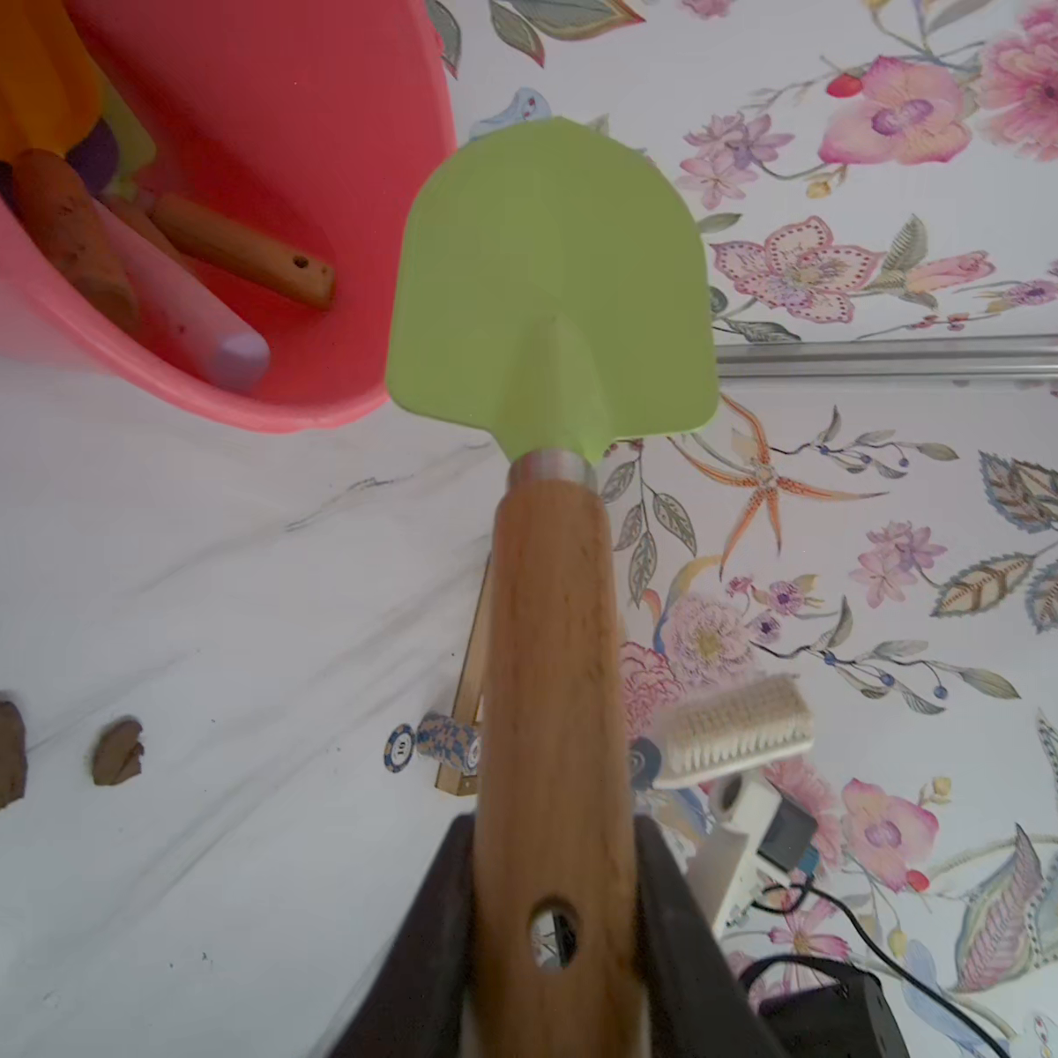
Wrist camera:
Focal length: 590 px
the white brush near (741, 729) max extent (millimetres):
80
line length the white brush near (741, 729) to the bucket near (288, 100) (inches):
15
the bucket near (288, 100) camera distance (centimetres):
29
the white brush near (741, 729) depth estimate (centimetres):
31
